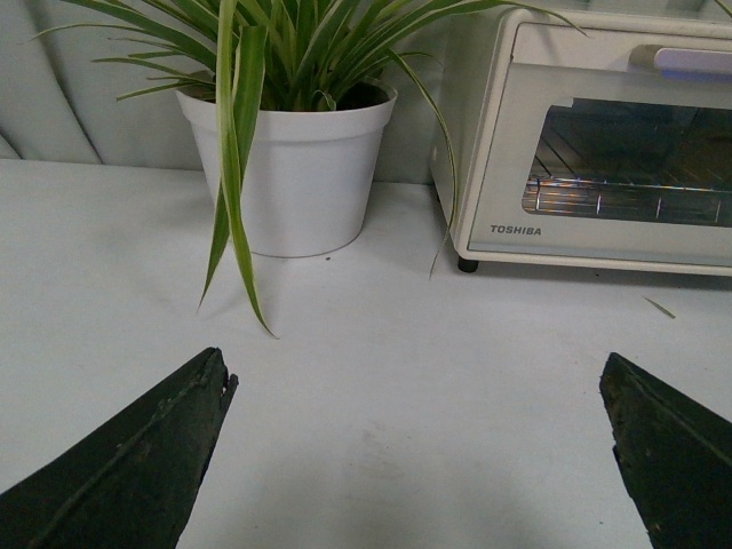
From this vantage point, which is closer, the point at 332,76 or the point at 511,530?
the point at 511,530

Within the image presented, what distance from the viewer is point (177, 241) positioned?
0.42 metres

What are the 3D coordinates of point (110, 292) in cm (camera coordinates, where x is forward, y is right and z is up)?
(34.7, -19.5, -0.8)

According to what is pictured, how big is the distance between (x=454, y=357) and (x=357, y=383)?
73mm

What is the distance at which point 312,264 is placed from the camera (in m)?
0.40

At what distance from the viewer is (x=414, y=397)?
0.28 metres

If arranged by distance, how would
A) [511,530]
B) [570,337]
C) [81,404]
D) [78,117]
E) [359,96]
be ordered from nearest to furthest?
[511,530] < [81,404] < [570,337] < [359,96] < [78,117]

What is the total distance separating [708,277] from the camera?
0.43 m

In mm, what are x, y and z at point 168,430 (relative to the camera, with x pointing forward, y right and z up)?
(75, -32, -25)

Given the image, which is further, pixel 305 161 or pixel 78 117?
pixel 78 117

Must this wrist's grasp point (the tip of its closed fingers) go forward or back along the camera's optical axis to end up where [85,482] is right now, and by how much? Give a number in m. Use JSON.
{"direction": "back", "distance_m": 0.041}

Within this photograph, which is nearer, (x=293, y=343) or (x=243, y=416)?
(x=243, y=416)

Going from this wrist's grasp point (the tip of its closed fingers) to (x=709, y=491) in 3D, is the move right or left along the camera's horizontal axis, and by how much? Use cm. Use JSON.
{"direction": "right", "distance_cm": 4.3}

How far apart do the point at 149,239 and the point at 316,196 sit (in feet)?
0.56

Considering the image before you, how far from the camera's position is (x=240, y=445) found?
0.24 m

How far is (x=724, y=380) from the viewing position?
0.32m

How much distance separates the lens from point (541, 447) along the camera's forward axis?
255 mm

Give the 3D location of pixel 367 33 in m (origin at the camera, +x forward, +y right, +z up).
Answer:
(0.355, 0.002, 0.194)

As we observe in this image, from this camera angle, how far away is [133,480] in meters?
0.07

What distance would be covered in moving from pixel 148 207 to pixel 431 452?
1.257 feet

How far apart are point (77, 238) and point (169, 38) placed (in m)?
0.21

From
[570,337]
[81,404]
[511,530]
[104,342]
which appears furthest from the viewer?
[570,337]

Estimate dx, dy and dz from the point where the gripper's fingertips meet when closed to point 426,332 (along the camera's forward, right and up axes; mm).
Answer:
(232, 34, -19)

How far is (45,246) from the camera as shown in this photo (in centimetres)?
39.5

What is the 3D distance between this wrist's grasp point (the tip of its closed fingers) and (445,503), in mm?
154

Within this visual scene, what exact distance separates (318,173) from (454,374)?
0.593ft

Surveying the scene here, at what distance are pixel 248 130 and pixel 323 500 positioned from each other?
20.9 cm
